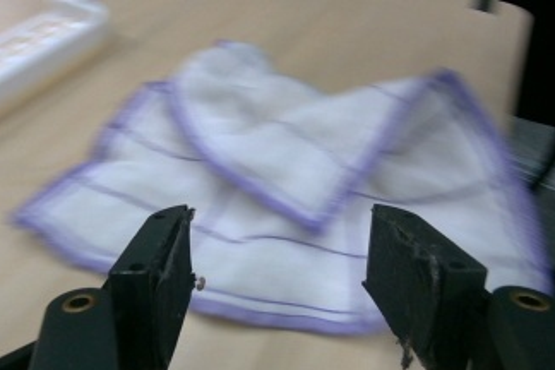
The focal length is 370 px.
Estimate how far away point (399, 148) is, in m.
0.243
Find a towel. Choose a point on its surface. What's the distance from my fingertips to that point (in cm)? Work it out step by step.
Where the fingertips would meet: at (285, 226), depth: about 11.2 cm
Towel: at (230, 141), depth: about 22.4 cm
Forward = object depth - fingertip depth = 22.4 - 11.2 = 11.2 cm
Right of the fingertips: about -2.2 cm
Down from the fingertips: about -4.5 cm
Straight-line distance = sqrt(forward^2 + right^2 + down^2) = sqrt(11.2^2 + (-2.2)^2 + (-4.5)^2) = 12.3 cm
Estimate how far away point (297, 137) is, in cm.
22.4
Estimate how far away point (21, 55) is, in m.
0.280
